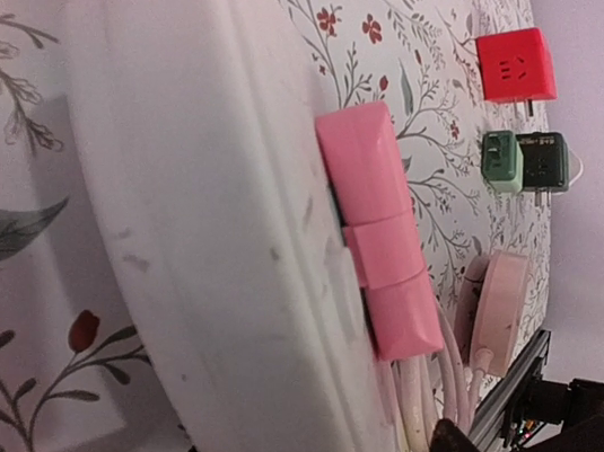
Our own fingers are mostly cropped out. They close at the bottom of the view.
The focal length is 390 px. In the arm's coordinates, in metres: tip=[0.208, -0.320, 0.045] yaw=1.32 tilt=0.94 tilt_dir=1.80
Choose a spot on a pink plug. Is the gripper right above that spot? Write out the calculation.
Pink plug: pixel (360, 151)
Where the gripper would land: (233, 392)
Gap right in the picture ≈ -0.003 m
Gap up in the picture ≈ 0.073 m
Picture right, in the arm's axes = (cos(yaw), sin(yaw)) = (cos(1.32), sin(1.32)) = (0.248, 0.969)
Picture up, in the arm's axes = (-sin(yaw), cos(yaw)) = (-0.969, 0.248)
Move = gap right × picture right + gap up × picture up = -0.003 × (0.248, 0.969) + 0.073 × (-0.969, 0.248) = (-0.071, 0.015) m
New position = tip + move = (0.208, -0.320) + (-0.071, 0.015) = (0.137, -0.305) m
Length of the move = √((-0.071)² + 0.015²) = 0.073 m
Lined up (within 0.02 m)? 0.073 ≥ 0.02, so no
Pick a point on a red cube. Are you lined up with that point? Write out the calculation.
Red cube: pixel (515, 59)
Where the gripper would land: (233, 392)
Gap right in the picture ≈ 0.246 m
Gap up in the picture ≈ 0.198 m
Picture right, in the arm's axes = (cos(yaw), sin(yaw)) = (cos(1.32), sin(1.32)) = (0.248, 0.969)
Picture up, in the arm's axes = (-sin(yaw), cos(yaw)) = (-0.969, 0.248)
Move = gap right × picture right + gap up × picture up = 0.246 × (0.248, 0.969) + 0.198 × (-0.969, 0.248) = (-0.131, 0.287) m
New position = tip + move = (0.208, -0.320) + (-0.131, 0.287) = (0.077, -0.033) m
Length of the move = √((-0.131)² + 0.287²) = 0.315 m
Lined up (within 0.02 m)? 0.315 ≥ 0.02, so no
